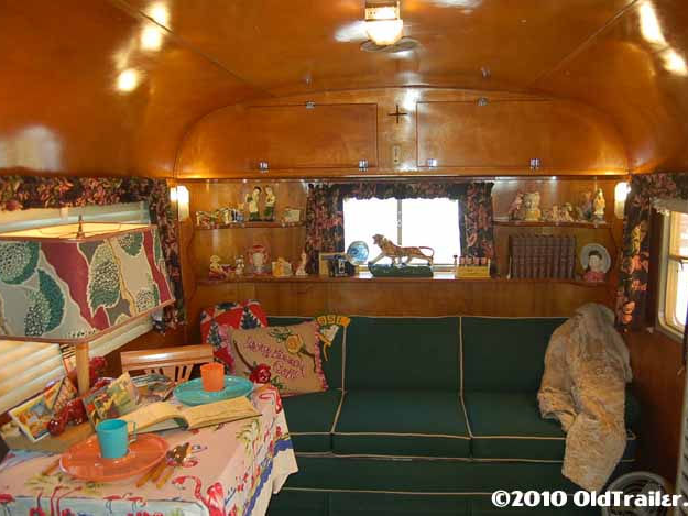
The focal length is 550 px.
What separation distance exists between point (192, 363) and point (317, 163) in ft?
5.17

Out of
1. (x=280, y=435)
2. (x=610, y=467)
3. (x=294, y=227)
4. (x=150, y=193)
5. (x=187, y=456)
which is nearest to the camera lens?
(x=187, y=456)

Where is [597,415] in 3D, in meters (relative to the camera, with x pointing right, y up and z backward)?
(1.29, -0.80, -2.76)

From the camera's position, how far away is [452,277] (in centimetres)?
362

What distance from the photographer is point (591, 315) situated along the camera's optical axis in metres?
3.30

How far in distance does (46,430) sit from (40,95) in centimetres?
122

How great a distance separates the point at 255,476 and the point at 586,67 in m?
2.36

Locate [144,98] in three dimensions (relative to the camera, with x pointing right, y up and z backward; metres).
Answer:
(-0.98, 0.79, -2.73)

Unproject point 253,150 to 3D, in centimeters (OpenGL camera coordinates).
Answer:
(-60, 72, -370)

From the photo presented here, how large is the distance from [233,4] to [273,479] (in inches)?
64.3

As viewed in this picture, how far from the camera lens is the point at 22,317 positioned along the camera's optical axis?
4.73 ft

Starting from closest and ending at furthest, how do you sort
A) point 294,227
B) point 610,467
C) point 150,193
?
point 610,467
point 150,193
point 294,227

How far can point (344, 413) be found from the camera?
10.2 feet

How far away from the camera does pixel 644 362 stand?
3105 millimetres

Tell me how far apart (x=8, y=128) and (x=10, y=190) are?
0.23 meters

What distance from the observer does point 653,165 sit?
9.78ft

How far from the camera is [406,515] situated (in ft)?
9.35

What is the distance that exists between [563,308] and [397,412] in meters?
1.42

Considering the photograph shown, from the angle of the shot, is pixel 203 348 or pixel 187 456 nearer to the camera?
pixel 187 456

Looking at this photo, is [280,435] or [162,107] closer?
[280,435]

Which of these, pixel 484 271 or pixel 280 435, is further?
pixel 484 271

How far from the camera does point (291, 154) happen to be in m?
3.66

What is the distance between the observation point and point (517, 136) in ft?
11.5
